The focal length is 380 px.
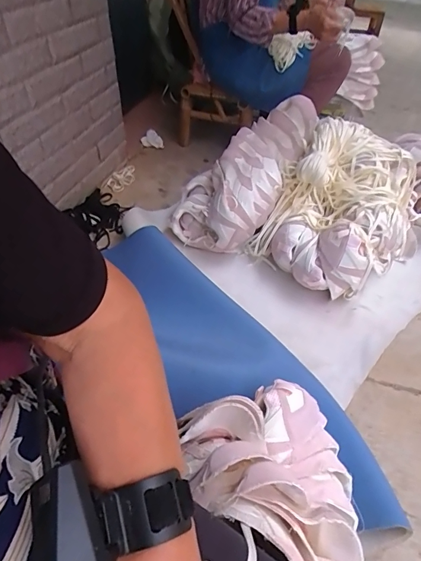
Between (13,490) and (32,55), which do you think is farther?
(32,55)

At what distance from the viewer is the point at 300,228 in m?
1.001

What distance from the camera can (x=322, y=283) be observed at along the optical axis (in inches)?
37.16

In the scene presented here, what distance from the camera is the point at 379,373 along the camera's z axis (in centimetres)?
86.5

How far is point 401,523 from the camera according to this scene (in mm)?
587

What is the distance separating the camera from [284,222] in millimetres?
1023

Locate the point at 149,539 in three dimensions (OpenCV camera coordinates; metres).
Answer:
(-0.035, 0.150, 0.222)

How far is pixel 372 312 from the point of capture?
979 millimetres

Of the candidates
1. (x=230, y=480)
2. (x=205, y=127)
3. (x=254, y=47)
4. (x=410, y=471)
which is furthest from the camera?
(x=205, y=127)

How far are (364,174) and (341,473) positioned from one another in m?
0.705

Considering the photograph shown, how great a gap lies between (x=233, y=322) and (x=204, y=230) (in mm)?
312

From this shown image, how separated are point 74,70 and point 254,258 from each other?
696mm

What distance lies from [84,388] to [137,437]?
1.89 inches

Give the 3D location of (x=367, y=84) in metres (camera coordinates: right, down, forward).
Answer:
(0.525, -0.653, 1.281)

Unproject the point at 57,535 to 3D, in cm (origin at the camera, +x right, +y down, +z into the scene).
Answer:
(-8.1, 13.5, 20.4)

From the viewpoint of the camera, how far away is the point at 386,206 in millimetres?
936

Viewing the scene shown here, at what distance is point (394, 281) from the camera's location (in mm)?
1051

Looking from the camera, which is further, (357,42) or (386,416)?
(357,42)

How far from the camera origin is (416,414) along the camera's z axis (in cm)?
80.6

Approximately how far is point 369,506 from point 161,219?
858 mm

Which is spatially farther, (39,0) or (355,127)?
(355,127)

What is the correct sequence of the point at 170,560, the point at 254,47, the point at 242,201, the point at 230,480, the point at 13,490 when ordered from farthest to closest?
the point at 254,47 → the point at 242,201 → the point at 230,480 → the point at 13,490 → the point at 170,560

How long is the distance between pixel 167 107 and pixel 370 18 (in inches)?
51.33
